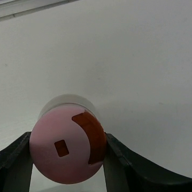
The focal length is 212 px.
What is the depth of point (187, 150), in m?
0.371
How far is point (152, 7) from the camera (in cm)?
41.2
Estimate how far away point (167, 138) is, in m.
0.375
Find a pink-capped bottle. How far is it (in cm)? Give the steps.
Location: (68, 143)
Edge pixels: (30, 140), (105, 140)
Size in the image = 105 − 30 = 75 px
Actual size ≈ 4.4 cm
Depth = focal length × actual size ÷ size in the image = 212 × 4.4 ÷ 75 = 12.4 cm
